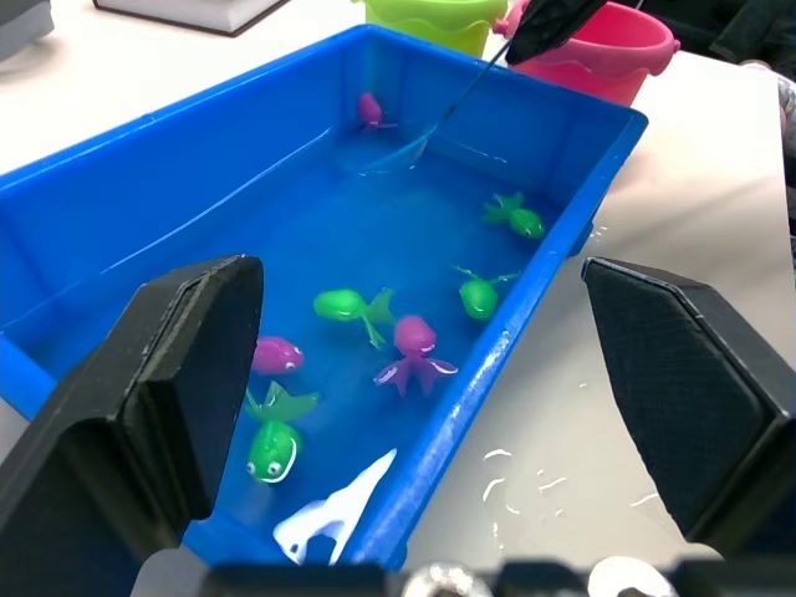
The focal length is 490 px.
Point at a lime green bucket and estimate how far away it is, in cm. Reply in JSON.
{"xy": [452, 24], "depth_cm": 33.6}
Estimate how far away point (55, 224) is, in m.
0.194
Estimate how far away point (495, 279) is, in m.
0.257
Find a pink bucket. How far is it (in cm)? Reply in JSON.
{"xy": [581, 65], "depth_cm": 31.1}
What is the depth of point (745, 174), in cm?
40.5
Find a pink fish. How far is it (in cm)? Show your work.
Location: (277, 357)
Opposite edges: (277, 337), (277, 373)
Apparent size = 373 - 337 = 36 px
Real size ~ 1.5 cm
Distance = focal length * real size / apparent size = 490 * 1.5 / 36 = 20.4 cm
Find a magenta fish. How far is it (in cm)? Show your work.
Location: (416, 338)
Opposite edges: (379, 385), (436, 340)
Apparent size = sqrt((436 - 379)**2 + (385 - 340)**2) = 73 px
Real size ~ 3.1 cm
Distance = focal length * real size / apparent size = 490 * 3.1 / 73 = 20.8 cm
